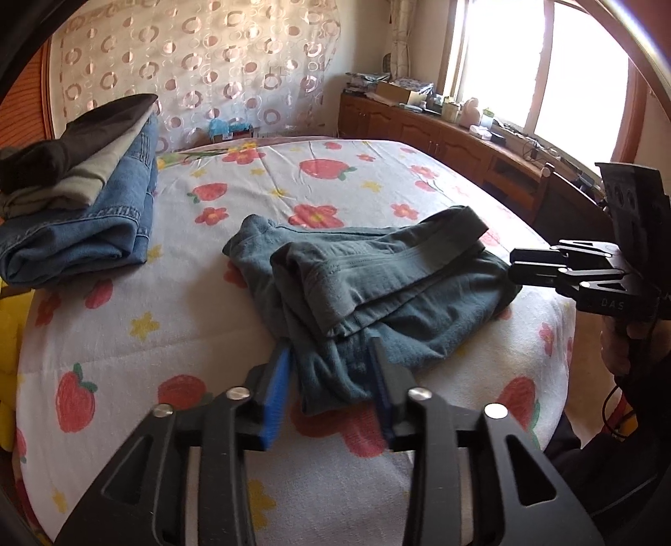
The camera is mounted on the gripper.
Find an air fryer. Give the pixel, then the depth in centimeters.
There isn't an air fryer in this view.
Point to the teal pants.
[377, 286]
